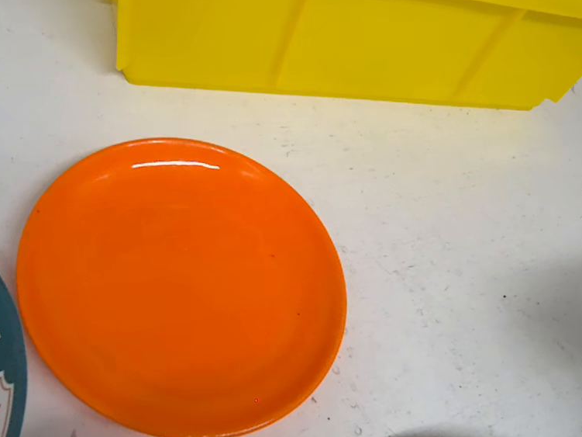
Input: If the bright yellow rectangular plastic bin @ (x=474, y=2) is the target, which direction of camera turn would worsen the aim, left or right?
Output: Left
Input: Which half of a non-mirrored copy of this photo contains the part of the bright yellow rectangular plastic bin @ (x=474, y=2), right or left?
Output: Right
